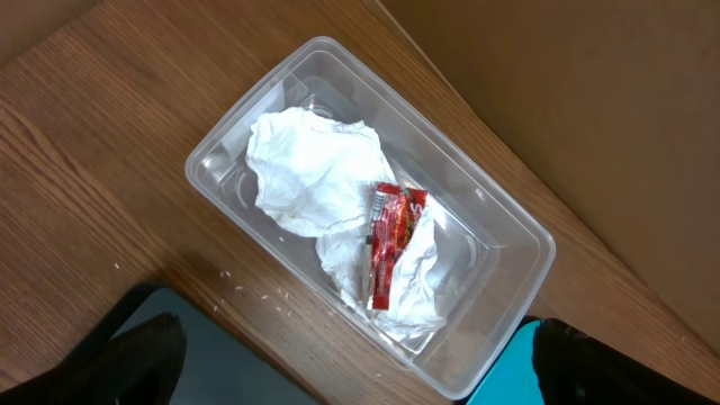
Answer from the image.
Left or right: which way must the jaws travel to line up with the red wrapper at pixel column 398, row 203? right
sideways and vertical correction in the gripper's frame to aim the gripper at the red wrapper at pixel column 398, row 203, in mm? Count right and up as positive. (41, -104)
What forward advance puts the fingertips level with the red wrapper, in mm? 290
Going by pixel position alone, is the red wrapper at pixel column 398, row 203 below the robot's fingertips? no
